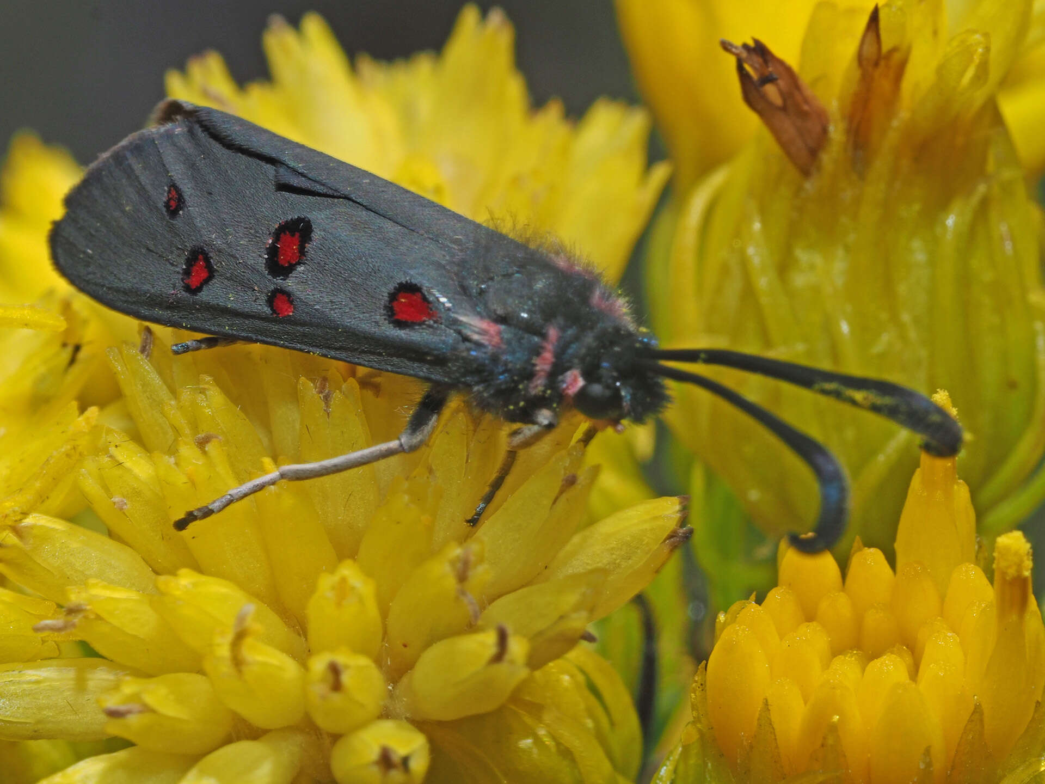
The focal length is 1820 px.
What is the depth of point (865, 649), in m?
0.04
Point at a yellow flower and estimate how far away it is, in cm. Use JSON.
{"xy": [452, 130], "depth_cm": 6.5}
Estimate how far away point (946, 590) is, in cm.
4.5
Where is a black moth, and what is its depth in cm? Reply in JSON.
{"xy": [395, 295], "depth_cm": 4.8}
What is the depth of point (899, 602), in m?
0.04
